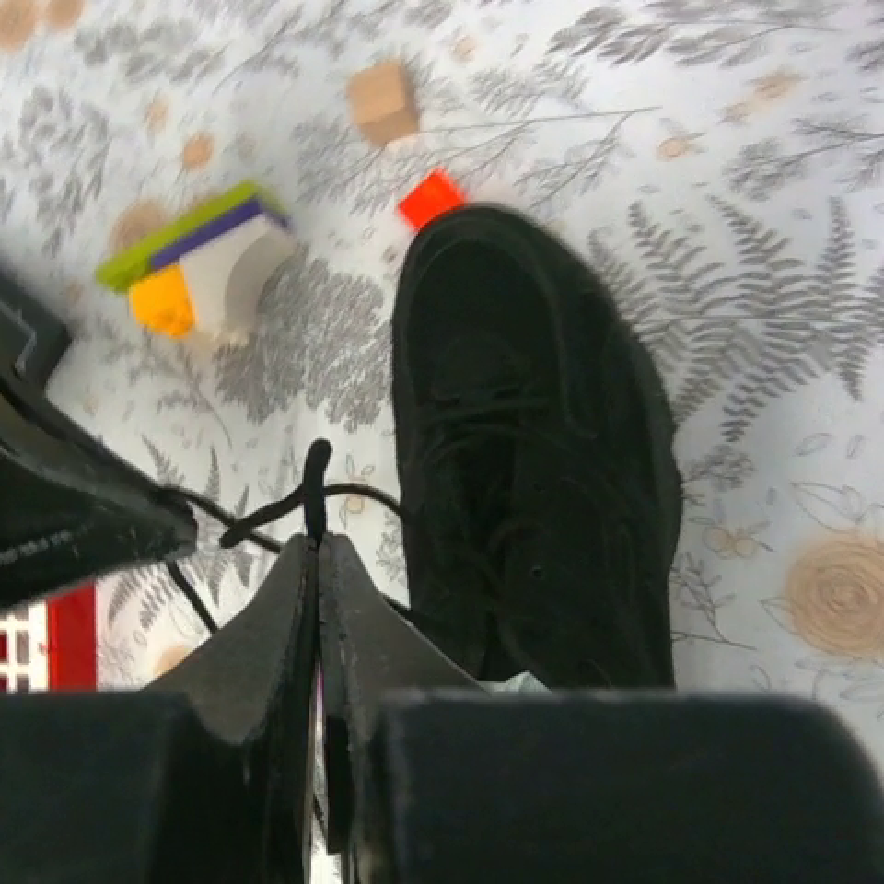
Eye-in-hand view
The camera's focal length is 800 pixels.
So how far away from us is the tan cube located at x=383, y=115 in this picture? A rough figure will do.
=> 352 millimeters.
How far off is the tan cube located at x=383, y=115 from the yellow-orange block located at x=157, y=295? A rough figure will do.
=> 134 millimeters.
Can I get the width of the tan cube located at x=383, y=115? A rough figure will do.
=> 27 millimeters.
